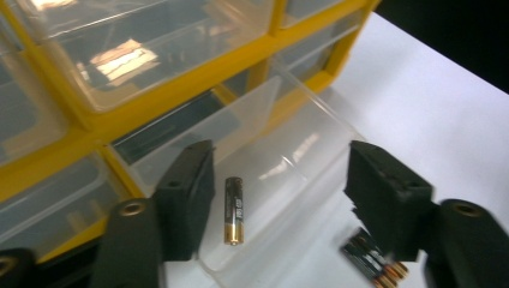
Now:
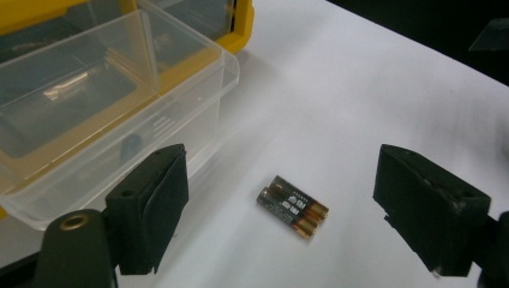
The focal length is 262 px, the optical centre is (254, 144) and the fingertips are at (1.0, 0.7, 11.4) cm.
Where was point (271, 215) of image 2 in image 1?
[353, 265]
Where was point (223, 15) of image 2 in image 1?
[319, 54]
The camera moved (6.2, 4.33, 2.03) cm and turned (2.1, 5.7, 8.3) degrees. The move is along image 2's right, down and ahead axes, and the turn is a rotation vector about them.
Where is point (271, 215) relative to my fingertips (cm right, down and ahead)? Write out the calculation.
Match in image 1: (353, 265)
Lens distortion: small
With the camera's turn undone = (353, 265) rotated by (-2.1, -5.7, -8.3) degrees = (342, 259)
Shift in x = 342 − 271 = 71 px
Pixels from centre = 342 − 254 = 88 px
Depth = (focal length × move right − pixels from centre × move ahead) / shift = (262 × 6.2 − 88 × 2.03) / 71 = (1624.4 − 178.64) / 71 = 1445.76 / 71 = 20.4 cm
Right of the camera = (x − centre x) × depth / focal length = (271 − 254) × 20.4 / 262 = 1.3 cm
Down from the camera = (y − centre y) × depth / focal length = (215 − 144) × 20.4 / 262 = 5.5 cm
Offset = (right, down, depth) − fingertips = (1.3, 5.5, 20.4) − (1.0, 0.7, 11.4) = (0.3, 4.8, 9.0) cm
Would closing now pinch that exact spot? no
